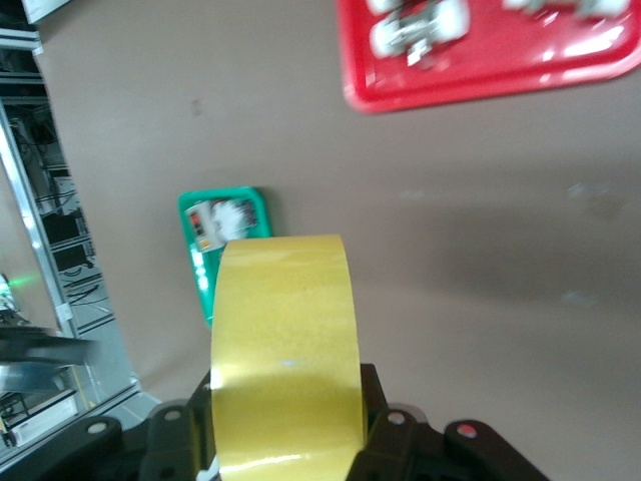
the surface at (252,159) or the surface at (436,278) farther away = the surface at (252,159)
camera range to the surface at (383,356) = 27 inches
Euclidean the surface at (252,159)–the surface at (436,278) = 16 inches
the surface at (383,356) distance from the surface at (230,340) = 23 inches
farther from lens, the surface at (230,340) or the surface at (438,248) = the surface at (438,248)
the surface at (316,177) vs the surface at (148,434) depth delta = 21 inches
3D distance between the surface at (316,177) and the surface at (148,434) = 22 inches
